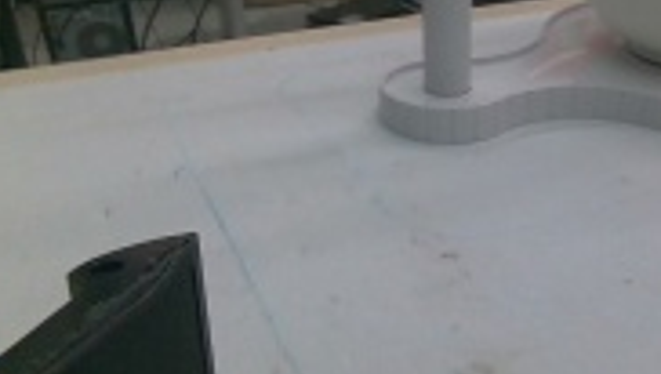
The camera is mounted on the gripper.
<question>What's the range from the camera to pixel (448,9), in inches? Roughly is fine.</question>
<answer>~13 inches</answer>
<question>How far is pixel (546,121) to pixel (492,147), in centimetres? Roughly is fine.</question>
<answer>~4 centimetres</answer>
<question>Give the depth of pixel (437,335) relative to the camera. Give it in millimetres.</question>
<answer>~219 millimetres</answer>
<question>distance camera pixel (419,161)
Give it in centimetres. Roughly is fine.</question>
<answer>~31 centimetres</answer>
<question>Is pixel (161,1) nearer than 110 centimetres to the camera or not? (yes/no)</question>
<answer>no</answer>
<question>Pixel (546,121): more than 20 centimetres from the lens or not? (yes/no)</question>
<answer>yes</answer>
